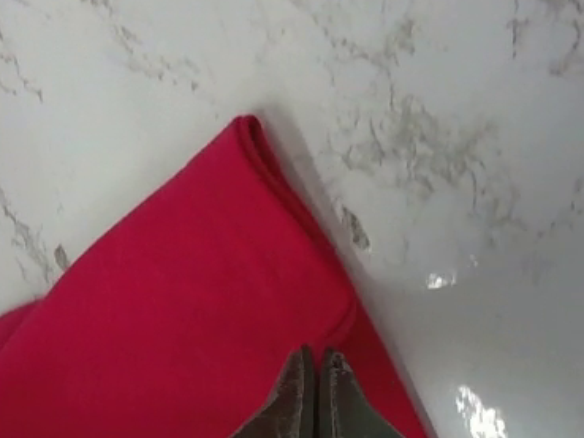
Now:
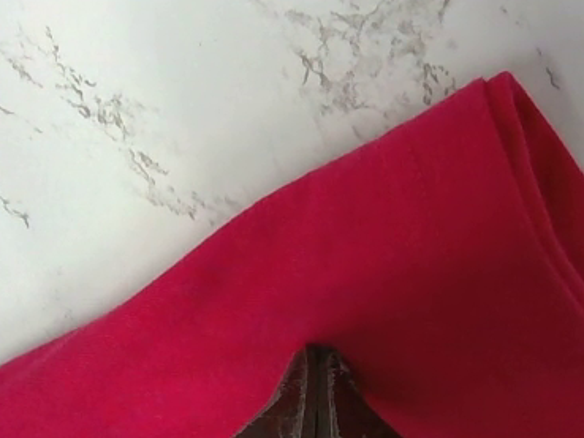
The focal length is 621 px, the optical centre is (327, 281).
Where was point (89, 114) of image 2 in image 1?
out of view
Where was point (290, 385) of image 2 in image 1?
on the gripper
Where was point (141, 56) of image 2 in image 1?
out of view
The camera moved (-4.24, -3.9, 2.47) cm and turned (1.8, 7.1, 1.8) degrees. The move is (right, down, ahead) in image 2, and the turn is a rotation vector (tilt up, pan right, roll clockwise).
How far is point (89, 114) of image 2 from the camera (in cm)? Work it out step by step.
Match in image 1: out of view, so can't triangulate
Estimated depth ~ 17.2 cm
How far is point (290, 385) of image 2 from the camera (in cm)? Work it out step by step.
Match in image 1: it moves with the camera, so can't triangulate
Estimated depth ~ 12.0 cm
